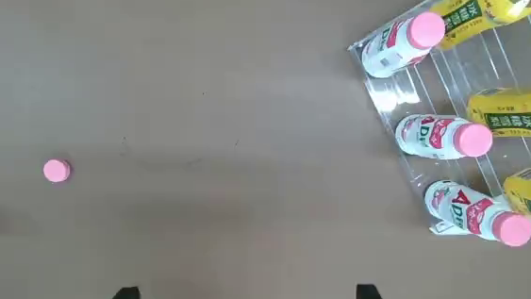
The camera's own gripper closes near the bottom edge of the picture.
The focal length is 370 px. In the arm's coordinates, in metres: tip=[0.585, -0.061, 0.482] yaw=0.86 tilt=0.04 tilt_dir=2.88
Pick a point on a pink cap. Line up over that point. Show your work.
Pink cap: pixel (426, 26)
Spot straight below the gripper: (272, 169)
Error right in the image ≈ 0.176 m
Error up in the image ≈ 0.179 m
Image right, in the arm's axes = (cos(yaw), sin(yaw)) = (cos(0.86), sin(0.86)) = (0.652, 0.758)
Image up, in the arm's axes = (-sin(yaw), cos(yaw)) = (-0.758, 0.652)
Move = error right · image right + error up · image up = 0.176 · (0.652, 0.758) + 0.179 · (-0.758, 0.652) = (-0.021, 0.250) m
New position = tip + move = (0.585, -0.061) + (-0.021, 0.250) = (0.564, 0.189) m
Distance to move = √((-0.021)² + 0.250²) = 0.251 m
Lined up already (within 0.02 m)? 0.251 ≥ 0.02, so no
